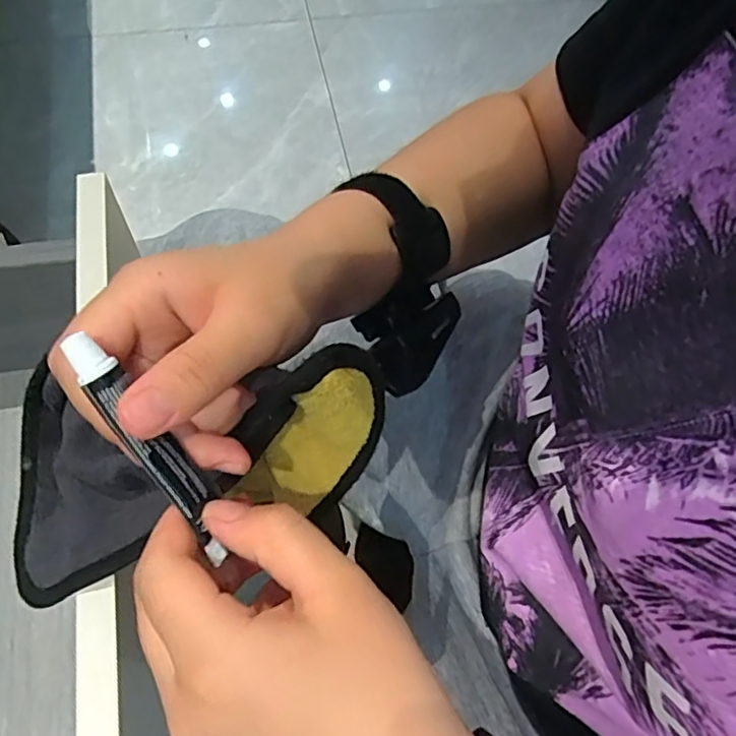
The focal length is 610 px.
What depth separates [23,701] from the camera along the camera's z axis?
421mm

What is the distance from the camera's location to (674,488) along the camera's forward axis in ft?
0.590

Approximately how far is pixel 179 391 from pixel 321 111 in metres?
1.002

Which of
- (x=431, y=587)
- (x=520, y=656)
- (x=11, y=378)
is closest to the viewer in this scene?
(x=520, y=656)

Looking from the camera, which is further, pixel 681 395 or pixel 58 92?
pixel 58 92

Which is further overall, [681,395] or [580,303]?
[580,303]

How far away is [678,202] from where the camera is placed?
203 millimetres

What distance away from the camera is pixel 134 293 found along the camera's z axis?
206 mm

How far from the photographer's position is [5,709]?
419 mm

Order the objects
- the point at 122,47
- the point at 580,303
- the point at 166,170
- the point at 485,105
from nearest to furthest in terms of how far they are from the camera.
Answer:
the point at 580,303 → the point at 485,105 → the point at 166,170 → the point at 122,47

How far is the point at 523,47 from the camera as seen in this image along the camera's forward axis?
1.178 m

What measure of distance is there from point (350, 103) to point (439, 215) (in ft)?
2.894

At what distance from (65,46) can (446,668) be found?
3.884ft

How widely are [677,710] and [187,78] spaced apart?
3.850 ft

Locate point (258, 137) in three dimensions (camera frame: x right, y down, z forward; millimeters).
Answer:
(-186, -391, 1042)

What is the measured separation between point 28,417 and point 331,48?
1039 millimetres

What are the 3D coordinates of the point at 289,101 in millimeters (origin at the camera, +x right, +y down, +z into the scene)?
(-140, -473, 1089)

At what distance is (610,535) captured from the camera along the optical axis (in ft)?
0.656

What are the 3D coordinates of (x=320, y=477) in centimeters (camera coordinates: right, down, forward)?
(-2.2, 5.2, 29.0)

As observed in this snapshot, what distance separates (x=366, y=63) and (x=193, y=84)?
0.317 metres

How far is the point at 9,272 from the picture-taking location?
427mm

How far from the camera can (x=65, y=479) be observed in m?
0.310
